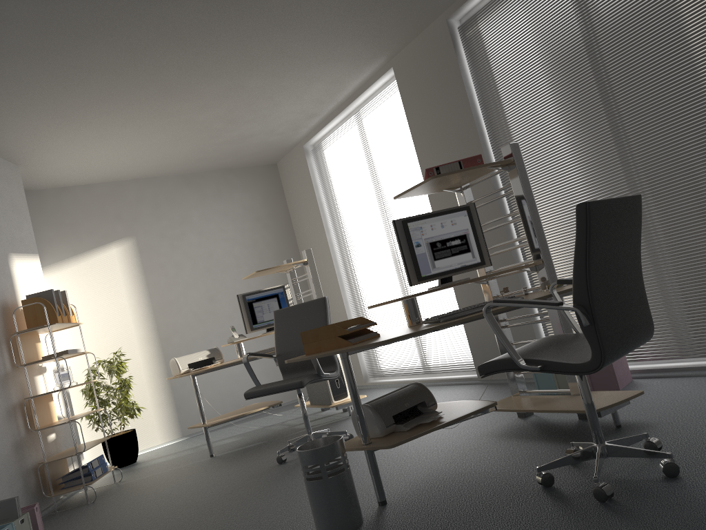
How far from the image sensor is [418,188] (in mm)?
3439

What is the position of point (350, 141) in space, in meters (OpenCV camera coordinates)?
(-0.03, -1.30, 6.47)

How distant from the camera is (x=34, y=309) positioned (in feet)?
15.9

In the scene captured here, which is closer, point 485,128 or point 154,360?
point 485,128

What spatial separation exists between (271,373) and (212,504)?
379 cm

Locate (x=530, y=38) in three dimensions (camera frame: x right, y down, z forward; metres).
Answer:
(1.24, -1.58, 4.28)

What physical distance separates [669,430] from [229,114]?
15.0ft

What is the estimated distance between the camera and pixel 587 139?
159 inches

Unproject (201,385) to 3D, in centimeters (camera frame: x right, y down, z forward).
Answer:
(-172, 137, 695)

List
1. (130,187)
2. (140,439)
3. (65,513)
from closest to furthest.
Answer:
(65,513), (140,439), (130,187)

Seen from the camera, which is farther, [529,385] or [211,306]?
[211,306]

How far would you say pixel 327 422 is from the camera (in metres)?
5.37

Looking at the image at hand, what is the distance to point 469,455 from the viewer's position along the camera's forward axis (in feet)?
10.5

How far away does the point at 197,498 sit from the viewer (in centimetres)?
383

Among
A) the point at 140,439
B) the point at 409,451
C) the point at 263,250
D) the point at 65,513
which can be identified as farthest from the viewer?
the point at 263,250

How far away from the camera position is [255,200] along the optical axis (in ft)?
25.3

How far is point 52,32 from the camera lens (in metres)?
3.74

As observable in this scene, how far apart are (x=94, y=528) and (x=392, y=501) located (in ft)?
6.81

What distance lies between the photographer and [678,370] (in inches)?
146

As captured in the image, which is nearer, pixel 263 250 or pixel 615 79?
pixel 615 79

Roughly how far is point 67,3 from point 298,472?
309cm

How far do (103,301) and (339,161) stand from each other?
9.78 ft

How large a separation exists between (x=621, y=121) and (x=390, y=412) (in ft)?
7.76
